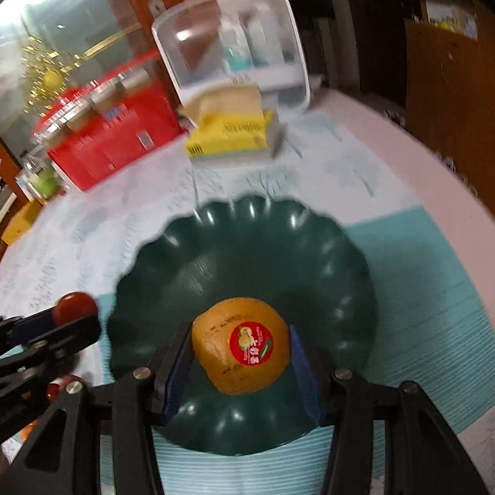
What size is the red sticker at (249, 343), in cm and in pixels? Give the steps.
Real span ≈ 2.0 cm
Edge pixels: (229, 343), (273, 343)
Span in the image = 273 − 229 = 44 px
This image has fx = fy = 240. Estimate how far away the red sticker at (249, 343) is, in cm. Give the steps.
Distance from the camera = focal length × real span / span in the image = 240 × 2.0 / 44 = 10.9 cm
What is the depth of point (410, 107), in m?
1.242
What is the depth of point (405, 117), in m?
1.383
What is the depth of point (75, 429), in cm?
4.4
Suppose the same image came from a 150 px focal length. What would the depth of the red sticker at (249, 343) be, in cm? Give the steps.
Distance from the camera = focal length × real span / span in the image = 150 × 2.0 / 44 = 6.8 cm
